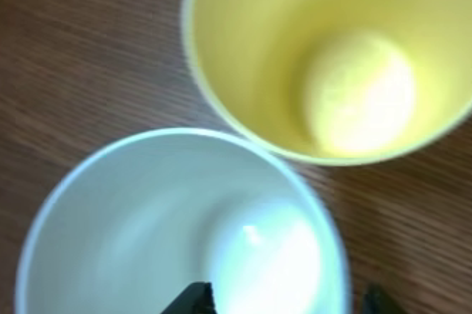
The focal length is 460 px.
To come in line with the gripper, should the yellow cup be moved right or left in this photo?
left
State whether the gripper appears to the left or right of the white bowl at x=182, y=209 in the photo.
right
down or up in the image to keep the gripper away from the yellow cup?
down
The white bowl at x=182, y=209 stays where it is. Does the yellow cup need to move up or down in the image to get there?
down
